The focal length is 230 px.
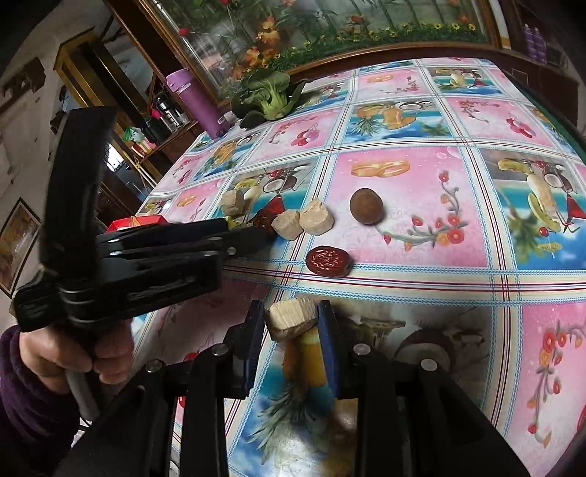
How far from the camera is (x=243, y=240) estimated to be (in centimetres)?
14.9

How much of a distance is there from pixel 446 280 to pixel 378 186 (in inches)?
3.68

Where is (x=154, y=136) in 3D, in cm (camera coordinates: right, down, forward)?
(-105.7, -86.5, 135.5)

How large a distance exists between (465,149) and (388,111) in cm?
12.9

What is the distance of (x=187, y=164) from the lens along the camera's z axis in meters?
0.47

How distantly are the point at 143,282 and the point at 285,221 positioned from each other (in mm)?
111

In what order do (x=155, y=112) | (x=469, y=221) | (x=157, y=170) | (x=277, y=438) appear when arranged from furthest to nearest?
(x=157, y=170) → (x=155, y=112) → (x=469, y=221) → (x=277, y=438)

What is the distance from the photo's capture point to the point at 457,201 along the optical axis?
125 millimetres

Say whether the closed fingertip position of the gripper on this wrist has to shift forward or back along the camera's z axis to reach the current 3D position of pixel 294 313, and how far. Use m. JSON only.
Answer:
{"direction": "back", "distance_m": 0.021}

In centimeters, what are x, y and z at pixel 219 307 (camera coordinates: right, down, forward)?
(-5.5, 4.6, 16.4)

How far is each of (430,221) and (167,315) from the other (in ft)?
0.76

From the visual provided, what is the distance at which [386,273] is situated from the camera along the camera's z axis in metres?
0.12

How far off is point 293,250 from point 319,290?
4.1cm

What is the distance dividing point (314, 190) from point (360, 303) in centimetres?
11.4

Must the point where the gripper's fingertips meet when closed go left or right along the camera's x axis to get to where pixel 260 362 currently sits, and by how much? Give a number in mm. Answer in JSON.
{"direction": "left", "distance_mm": 19}

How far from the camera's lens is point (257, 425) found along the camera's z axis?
9.8 centimetres

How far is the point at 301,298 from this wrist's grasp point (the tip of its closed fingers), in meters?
0.02

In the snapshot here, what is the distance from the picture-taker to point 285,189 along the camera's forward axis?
0.22 metres

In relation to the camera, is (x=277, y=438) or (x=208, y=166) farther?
(x=208, y=166)

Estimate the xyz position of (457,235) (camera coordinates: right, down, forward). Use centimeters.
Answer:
(10.4, -0.8, 11.3)

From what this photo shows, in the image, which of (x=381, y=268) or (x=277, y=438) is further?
(x=381, y=268)

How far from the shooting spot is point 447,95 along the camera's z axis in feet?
0.69

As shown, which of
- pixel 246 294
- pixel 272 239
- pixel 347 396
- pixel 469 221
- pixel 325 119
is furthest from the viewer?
pixel 325 119

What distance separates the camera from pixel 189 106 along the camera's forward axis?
0.43m

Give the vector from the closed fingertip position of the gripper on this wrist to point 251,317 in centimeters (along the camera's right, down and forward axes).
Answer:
(-1.9, -0.4, -2.8)

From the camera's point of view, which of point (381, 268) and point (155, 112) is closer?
point (381, 268)

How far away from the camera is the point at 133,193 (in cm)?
299.1
